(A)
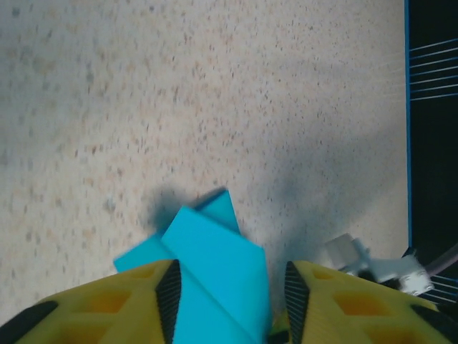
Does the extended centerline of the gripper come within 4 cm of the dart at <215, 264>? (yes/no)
No.
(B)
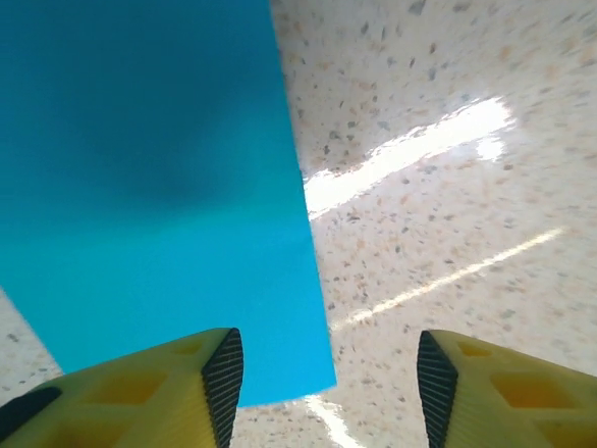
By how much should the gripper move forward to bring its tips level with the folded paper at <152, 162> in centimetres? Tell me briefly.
Something like 3.8 cm.
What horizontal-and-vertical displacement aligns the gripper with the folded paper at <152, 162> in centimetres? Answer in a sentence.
Shift it 5.1 cm to the left and 3.2 cm up.
